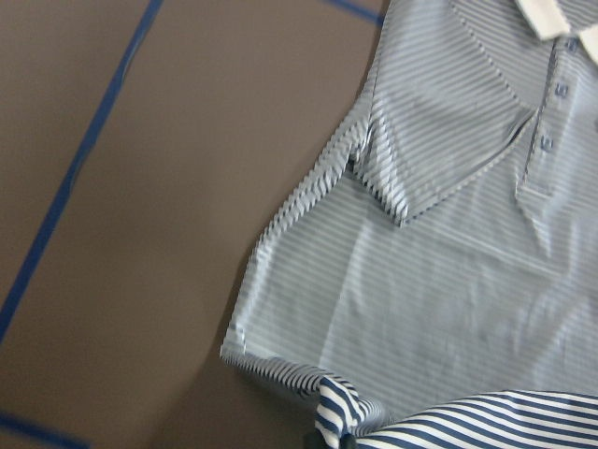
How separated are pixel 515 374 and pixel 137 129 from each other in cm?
36.5

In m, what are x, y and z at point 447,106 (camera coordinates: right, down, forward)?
(0.131, -0.107, 0.384)

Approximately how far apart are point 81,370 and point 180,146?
185 millimetres

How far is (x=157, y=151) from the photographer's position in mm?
350

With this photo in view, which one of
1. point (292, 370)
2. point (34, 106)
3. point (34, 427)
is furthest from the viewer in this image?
point (34, 106)

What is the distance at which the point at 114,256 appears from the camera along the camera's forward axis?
333 millimetres

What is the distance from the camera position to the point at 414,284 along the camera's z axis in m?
0.357

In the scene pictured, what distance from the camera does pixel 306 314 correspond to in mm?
342

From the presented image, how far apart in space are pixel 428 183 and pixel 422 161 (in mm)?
20

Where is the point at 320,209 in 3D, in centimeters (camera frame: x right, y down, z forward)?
(1.7, -1.5, 35.7)

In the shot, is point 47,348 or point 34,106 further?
point 34,106

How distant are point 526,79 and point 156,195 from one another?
0.345 m

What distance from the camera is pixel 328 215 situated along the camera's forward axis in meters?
0.357

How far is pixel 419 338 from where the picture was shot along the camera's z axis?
35.0 cm

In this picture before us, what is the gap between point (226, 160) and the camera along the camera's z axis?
35.6 cm

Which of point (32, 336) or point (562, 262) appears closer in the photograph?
point (32, 336)

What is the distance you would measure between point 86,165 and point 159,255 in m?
0.092

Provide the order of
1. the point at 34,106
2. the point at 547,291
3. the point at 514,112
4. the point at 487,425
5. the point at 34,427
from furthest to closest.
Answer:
1. the point at 514,112
2. the point at 547,291
3. the point at 34,106
4. the point at 34,427
5. the point at 487,425

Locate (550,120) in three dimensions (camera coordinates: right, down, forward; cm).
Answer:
(22.9, -9.7, 39.5)

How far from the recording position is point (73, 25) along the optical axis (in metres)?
0.359

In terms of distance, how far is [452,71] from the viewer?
0.392m

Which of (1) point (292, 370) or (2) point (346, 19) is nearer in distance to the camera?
(1) point (292, 370)

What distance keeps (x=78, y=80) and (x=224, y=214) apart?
16.2 centimetres
